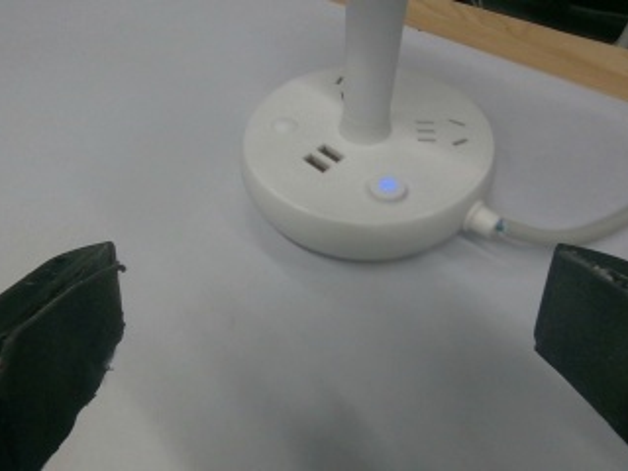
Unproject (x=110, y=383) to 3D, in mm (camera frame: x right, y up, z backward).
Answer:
(-78, -57, -158)

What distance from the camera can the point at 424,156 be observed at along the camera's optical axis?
18.7 cm

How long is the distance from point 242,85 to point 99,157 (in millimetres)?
103

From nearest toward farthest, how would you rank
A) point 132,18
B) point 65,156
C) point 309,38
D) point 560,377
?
point 560,377 → point 65,156 → point 309,38 → point 132,18

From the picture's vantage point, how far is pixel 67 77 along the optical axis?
294mm

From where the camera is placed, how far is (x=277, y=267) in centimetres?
18.9

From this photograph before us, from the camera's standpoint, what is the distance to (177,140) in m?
0.246

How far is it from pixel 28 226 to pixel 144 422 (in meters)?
0.126

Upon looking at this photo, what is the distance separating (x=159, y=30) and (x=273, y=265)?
0.822 ft

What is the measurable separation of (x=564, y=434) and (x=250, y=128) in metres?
0.174

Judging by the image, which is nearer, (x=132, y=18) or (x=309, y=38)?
(x=309, y=38)

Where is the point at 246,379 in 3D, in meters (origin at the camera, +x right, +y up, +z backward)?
(-0.026, -0.054, -0.158)

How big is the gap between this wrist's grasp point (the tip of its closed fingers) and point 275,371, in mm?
66

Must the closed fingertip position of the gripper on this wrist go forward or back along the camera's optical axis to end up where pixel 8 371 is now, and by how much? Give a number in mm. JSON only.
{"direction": "back", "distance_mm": 59}

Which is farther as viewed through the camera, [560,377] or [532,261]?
[532,261]

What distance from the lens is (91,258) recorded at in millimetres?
77

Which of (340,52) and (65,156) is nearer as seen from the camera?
(65,156)

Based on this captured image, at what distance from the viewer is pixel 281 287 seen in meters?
0.183

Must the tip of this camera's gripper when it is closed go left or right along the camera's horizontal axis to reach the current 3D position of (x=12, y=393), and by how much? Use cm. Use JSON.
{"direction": "left", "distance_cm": 4.2}

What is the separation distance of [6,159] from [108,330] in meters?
0.226

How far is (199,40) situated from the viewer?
31.9cm

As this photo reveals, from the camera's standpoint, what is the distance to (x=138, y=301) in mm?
180

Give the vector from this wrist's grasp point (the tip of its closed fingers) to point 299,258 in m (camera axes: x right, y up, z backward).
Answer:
(-0.008, -0.002, -0.080)

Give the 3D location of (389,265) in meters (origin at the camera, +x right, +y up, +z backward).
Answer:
(0.033, -0.013, -0.189)

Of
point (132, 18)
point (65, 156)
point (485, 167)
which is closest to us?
point (485, 167)

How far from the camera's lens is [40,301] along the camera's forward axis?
6.2 cm

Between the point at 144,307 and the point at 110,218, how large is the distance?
0.059m
